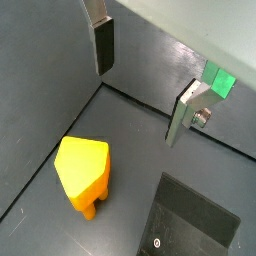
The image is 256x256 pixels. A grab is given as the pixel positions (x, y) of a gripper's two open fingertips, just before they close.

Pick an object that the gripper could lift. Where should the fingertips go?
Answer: [[57, 197], [117, 157]]

